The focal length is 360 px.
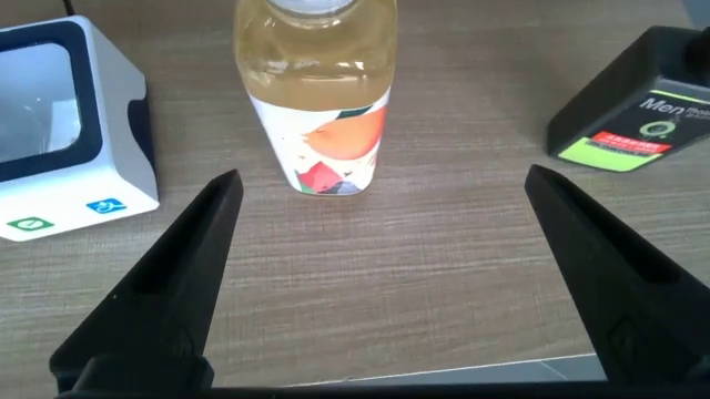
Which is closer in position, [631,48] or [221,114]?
[631,48]

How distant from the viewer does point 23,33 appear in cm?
21.3

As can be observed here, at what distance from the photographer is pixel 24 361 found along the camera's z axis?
8.68 inches

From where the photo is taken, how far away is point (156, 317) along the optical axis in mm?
72

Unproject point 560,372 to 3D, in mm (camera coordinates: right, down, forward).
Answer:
(135, 114, 231)

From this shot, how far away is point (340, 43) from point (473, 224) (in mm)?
177

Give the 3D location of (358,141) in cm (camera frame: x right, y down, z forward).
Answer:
(0.3, -2.8, 17.8)

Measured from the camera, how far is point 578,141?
24.5 cm

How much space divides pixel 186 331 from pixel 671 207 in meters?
0.340

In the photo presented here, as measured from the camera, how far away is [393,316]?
239 millimetres

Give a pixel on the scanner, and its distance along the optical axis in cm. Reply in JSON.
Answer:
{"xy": [61, 122], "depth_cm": 21.3}

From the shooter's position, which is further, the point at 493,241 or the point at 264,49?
the point at 493,241

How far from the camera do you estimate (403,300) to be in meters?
0.243

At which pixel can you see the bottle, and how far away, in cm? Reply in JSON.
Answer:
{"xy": [316, 100], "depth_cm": 14.4}

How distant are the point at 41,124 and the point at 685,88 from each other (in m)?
0.354

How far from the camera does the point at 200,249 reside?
9.0 cm

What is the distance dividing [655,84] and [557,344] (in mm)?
166

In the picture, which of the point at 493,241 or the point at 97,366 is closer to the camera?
the point at 97,366

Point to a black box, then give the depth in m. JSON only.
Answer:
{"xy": [638, 112], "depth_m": 0.204}

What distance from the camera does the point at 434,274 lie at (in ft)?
0.818
